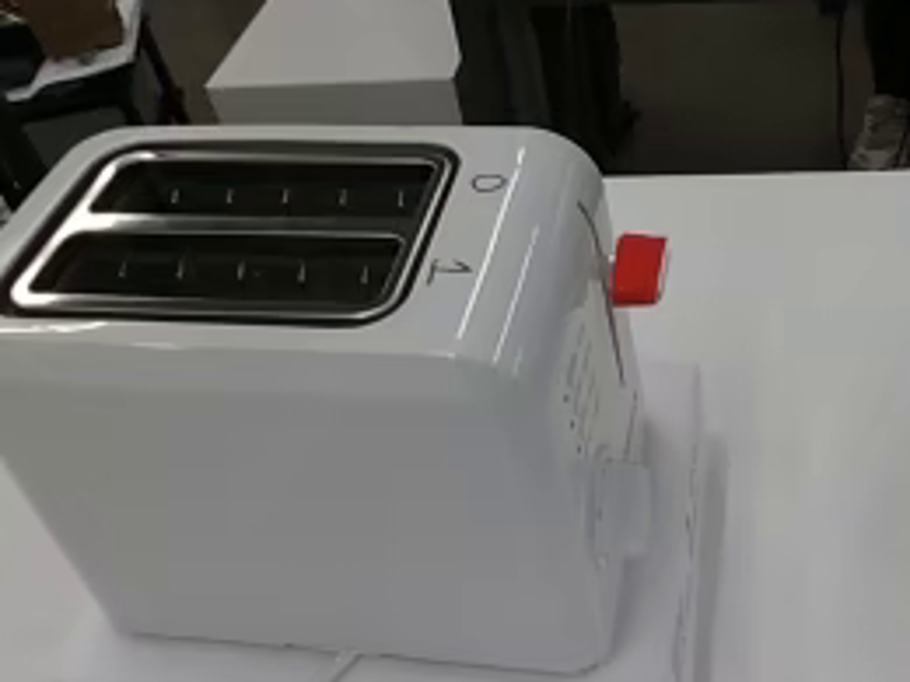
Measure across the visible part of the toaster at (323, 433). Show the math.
Real size ≈ 21.6 cm
Edge pixels: (321, 645), (328, 131)
Size in pixels = √((328 - 321)² + (645 - 131)²) = 514 px
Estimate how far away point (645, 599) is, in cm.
46.3
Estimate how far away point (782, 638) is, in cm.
51.3
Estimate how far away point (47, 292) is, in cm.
39.1
